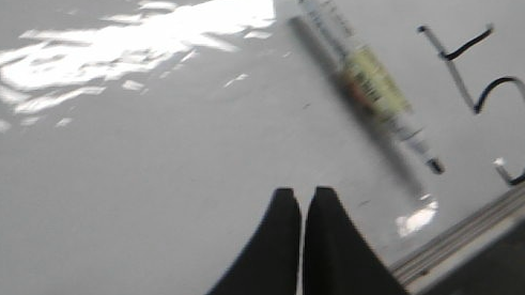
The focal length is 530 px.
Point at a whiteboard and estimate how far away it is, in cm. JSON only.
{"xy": [147, 91], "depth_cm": 26.0}
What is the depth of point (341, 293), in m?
0.074
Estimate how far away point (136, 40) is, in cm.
27.0
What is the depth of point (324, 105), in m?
0.296
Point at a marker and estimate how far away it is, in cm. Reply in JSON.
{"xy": [372, 87], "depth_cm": 28.8}
